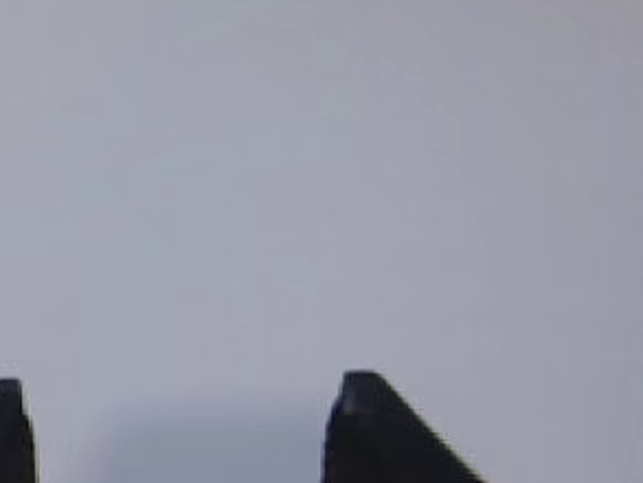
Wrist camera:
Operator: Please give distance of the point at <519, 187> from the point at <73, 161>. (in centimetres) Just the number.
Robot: 15.3
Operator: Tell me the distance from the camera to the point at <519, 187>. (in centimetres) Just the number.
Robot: 38.1
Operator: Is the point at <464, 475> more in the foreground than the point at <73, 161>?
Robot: Yes
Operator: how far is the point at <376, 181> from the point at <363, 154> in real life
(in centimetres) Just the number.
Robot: 1.1
